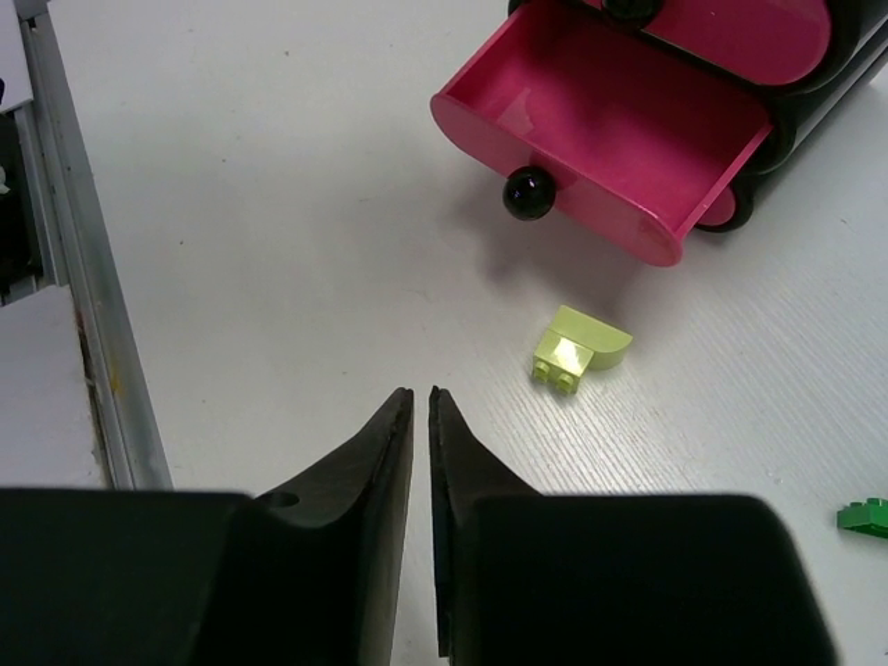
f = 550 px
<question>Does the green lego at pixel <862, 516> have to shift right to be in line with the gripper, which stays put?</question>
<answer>Nope</answer>
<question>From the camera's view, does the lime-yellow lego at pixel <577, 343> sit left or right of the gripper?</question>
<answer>Right</answer>
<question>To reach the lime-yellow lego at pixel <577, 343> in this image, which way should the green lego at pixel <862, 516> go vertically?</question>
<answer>Up</answer>
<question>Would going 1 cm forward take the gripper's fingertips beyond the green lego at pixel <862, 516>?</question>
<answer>Nope</answer>
